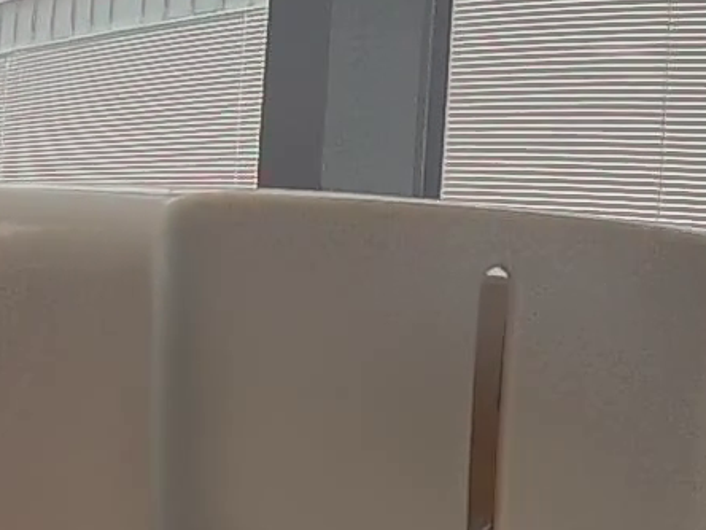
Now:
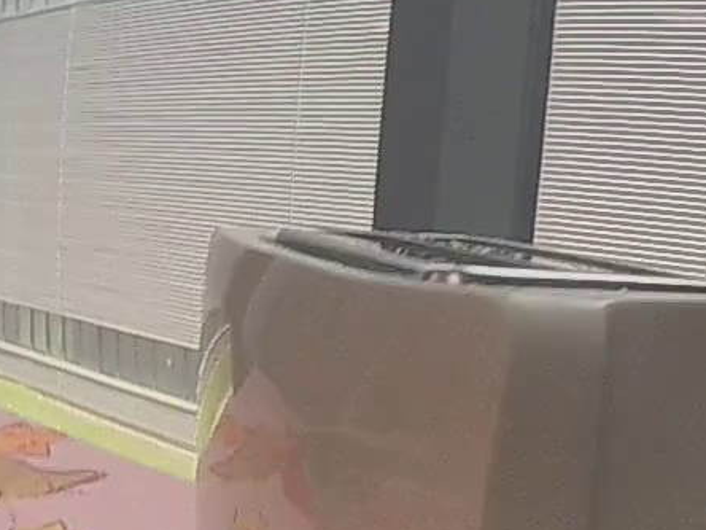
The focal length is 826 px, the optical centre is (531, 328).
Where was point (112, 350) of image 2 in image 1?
hidden
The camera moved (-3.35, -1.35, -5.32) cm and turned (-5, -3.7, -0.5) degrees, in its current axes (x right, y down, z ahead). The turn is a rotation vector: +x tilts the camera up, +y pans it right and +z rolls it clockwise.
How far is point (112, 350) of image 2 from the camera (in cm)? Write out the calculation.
Match in image 1: hidden, so can't triangulate
Estimated depth ≈ 106.5 cm
